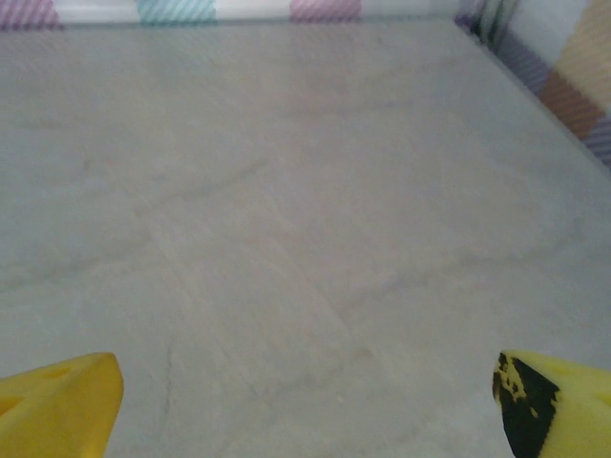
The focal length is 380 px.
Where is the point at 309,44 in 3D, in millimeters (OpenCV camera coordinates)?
(9, -196, 394)

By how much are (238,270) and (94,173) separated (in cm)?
13.2

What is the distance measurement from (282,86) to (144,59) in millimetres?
144

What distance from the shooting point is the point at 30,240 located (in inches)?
8.41

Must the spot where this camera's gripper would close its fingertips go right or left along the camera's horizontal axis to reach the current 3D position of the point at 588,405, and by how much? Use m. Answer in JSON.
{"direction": "right", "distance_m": 0.049}

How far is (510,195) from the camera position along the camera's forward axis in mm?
250

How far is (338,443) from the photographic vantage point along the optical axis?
151mm

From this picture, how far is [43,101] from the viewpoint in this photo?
0.309 m

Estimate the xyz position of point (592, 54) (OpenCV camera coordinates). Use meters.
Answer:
(0.279, -0.168, 0.357)

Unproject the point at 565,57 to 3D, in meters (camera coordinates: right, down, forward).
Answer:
(0.275, -0.180, 0.386)

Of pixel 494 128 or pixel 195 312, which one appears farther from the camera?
pixel 494 128

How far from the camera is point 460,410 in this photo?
16.0 cm

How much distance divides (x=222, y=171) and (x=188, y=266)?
0.263 feet

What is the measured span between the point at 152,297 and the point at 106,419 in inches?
4.27

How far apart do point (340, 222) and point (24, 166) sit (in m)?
0.219

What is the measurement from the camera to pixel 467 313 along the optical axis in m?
0.191

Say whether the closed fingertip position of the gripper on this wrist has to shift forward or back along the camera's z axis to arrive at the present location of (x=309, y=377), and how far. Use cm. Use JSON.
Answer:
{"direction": "forward", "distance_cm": 7.5}

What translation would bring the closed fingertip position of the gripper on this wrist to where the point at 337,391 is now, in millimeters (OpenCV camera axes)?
(14, 36, 71)

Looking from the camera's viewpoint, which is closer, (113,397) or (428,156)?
(113,397)

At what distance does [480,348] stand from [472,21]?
1.514ft

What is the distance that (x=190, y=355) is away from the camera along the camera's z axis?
0.173 m

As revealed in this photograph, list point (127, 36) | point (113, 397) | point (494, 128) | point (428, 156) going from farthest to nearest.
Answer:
point (127, 36) > point (494, 128) > point (428, 156) > point (113, 397)

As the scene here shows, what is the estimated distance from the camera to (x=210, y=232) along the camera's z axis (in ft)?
0.727

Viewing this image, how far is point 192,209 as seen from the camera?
0.764 ft

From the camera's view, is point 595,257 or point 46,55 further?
point 46,55

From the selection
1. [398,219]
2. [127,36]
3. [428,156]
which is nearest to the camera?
[398,219]

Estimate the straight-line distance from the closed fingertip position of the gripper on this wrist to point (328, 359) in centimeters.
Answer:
8.5
